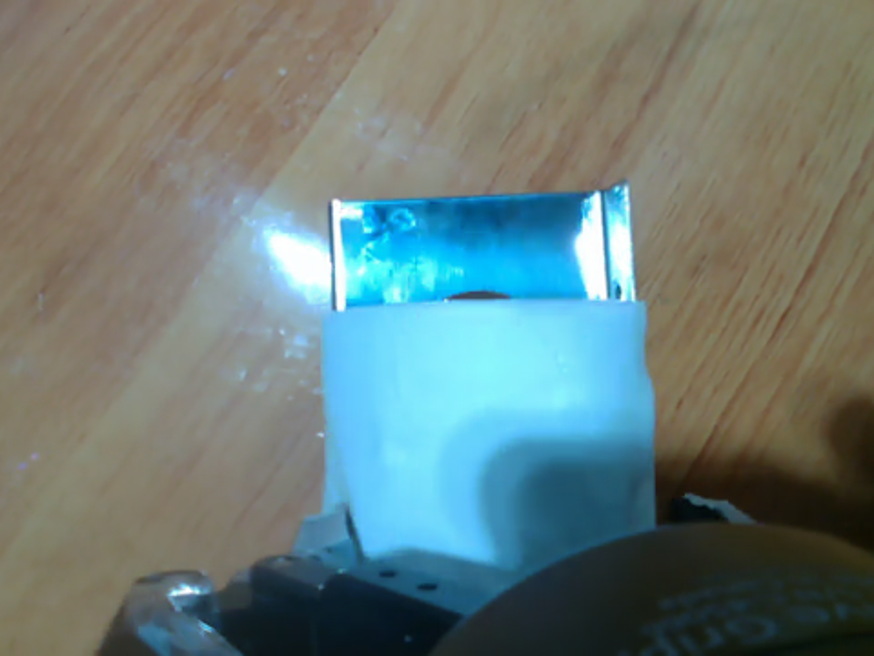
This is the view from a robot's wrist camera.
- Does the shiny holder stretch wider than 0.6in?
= Yes.
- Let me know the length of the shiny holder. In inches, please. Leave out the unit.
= 4.1
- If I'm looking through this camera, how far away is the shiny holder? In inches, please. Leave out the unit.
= 11.4
